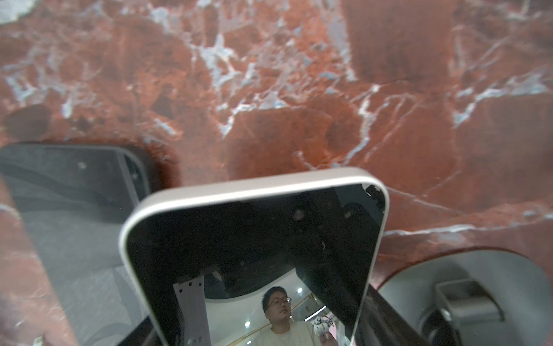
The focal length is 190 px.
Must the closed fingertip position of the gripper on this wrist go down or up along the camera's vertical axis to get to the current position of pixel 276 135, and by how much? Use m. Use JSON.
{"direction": "up", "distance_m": 0.064}

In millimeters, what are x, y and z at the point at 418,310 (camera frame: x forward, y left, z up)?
(94, -70, -63)

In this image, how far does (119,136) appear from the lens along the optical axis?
0.085 meters

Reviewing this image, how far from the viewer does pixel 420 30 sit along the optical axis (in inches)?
2.54

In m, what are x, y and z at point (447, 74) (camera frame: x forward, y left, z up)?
(0.067, -0.060, 0.032)

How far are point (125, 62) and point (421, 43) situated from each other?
0.357 ft

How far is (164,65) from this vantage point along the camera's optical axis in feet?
0.246

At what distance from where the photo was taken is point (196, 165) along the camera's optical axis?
8.5cm

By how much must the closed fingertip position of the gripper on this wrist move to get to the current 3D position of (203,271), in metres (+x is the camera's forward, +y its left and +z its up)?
(-0.037, 0.022, 0.022)

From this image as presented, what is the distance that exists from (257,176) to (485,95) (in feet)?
0.288

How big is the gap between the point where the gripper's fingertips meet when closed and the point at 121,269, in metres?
0.076

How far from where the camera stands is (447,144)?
74mm

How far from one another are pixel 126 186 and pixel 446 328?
152mm

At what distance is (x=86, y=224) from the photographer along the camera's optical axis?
0.089 meters

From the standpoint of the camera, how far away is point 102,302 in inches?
4.11

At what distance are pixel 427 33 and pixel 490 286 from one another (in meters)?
0.102

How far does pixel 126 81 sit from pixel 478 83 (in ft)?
0.431

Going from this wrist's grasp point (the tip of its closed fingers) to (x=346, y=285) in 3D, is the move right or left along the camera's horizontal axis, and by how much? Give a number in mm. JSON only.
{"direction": "right", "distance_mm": 26}

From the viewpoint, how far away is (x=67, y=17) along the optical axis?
2.88 inches

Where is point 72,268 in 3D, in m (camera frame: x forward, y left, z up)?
(0.099, 0.104, -0.046)

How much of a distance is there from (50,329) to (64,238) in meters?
0.091

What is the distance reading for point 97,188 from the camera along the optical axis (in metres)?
0.082
